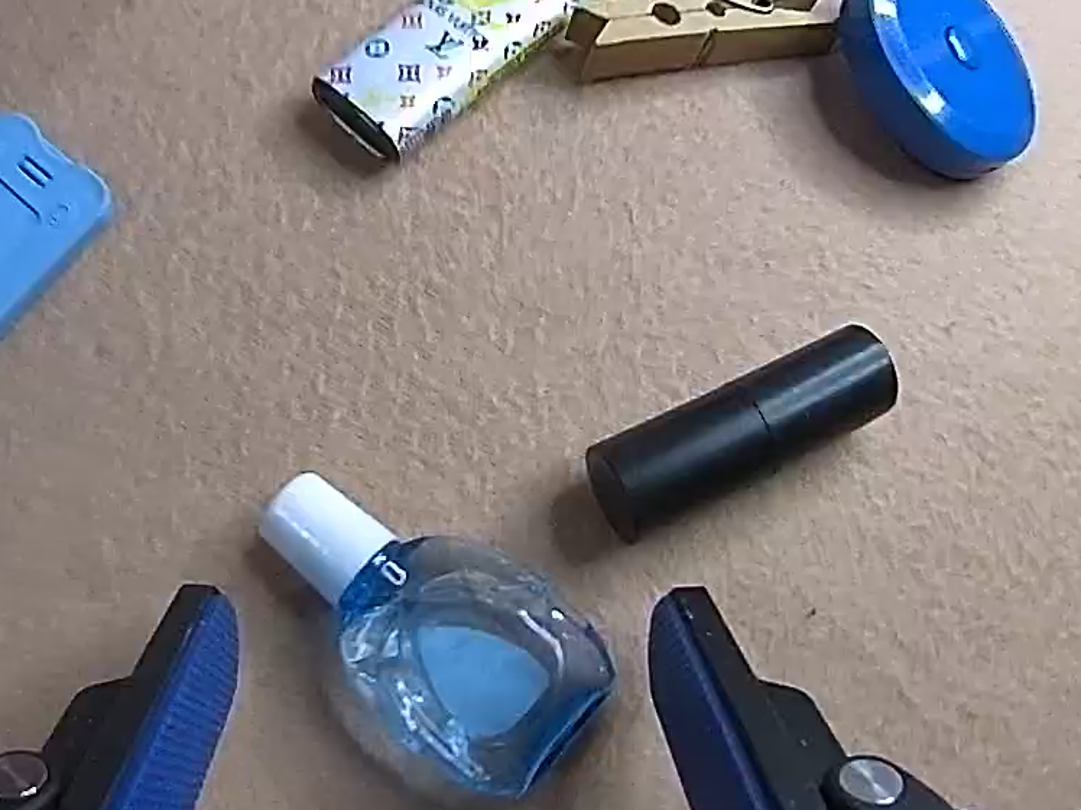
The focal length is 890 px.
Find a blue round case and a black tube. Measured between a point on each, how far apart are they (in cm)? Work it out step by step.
Blue round case: pixel (935, 64), depth: about 14.8 cm
Black tube: pixel (740, 432), depth: about 12.9 cm
Difference in the image plane: about 8.7 cm
Depth difference = 14.8 - 12.9 = 1.9 cm
Distance = sqrt(difference in the image plane^2 + depth difference^2) = sqrt(8.7^2 + 1.9^2) = 8.9 cm
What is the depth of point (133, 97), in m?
0.162
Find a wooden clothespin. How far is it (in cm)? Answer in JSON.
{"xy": [704, 29], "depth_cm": 15.5}
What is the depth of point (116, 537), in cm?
13.6
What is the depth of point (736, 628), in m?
0.134
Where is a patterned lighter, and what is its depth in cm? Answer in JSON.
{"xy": [486, 20], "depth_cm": 15.5}
